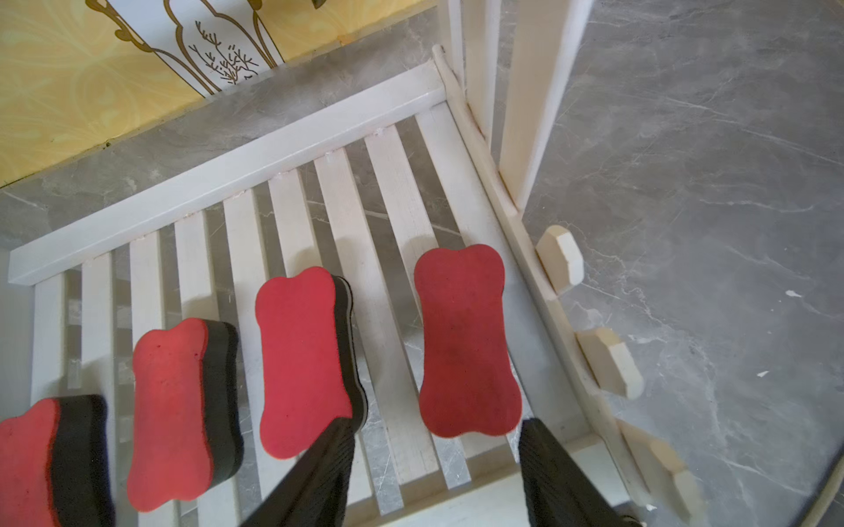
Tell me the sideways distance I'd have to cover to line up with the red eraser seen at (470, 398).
right 0.6 in

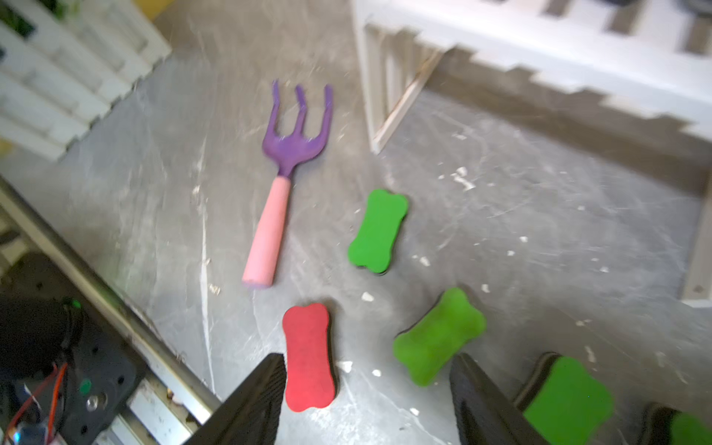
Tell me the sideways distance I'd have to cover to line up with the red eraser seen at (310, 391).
left 1.6 in

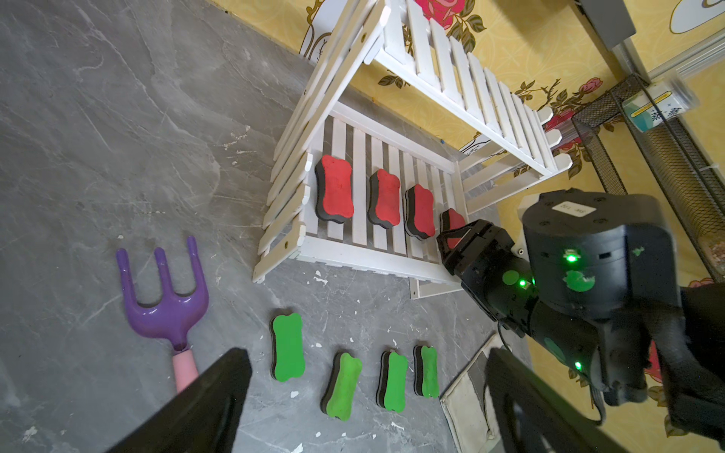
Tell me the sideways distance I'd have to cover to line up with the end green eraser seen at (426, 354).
right 4.3 in

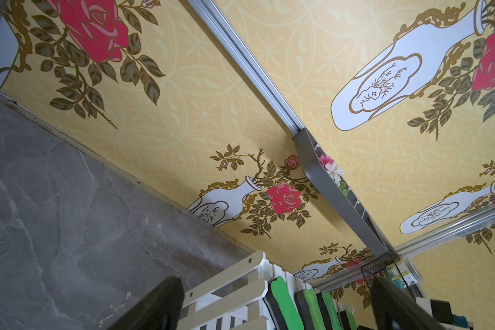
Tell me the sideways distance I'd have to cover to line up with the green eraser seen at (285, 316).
right 0.6 in

